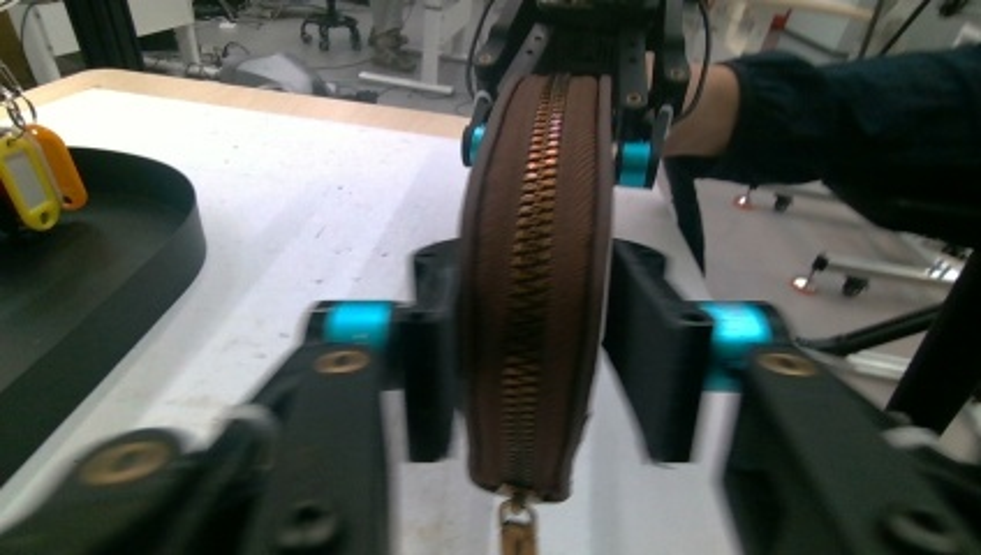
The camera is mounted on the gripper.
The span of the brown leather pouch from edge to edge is 0.025 m.
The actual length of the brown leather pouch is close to 0.087 m.
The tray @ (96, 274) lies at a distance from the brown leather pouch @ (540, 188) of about 0.259 m.
